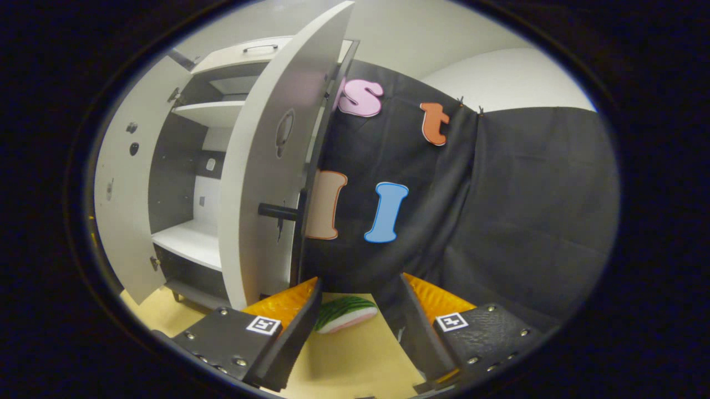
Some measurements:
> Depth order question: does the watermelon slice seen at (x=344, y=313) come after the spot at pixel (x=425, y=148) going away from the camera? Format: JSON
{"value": false}
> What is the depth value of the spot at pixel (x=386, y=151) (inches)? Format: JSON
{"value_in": 27.8}
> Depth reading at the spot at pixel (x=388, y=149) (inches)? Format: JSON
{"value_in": 27.8}
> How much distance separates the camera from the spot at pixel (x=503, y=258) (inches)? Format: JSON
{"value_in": 21.6}
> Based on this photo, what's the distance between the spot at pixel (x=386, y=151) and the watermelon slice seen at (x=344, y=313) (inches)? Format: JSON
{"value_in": 29.5}
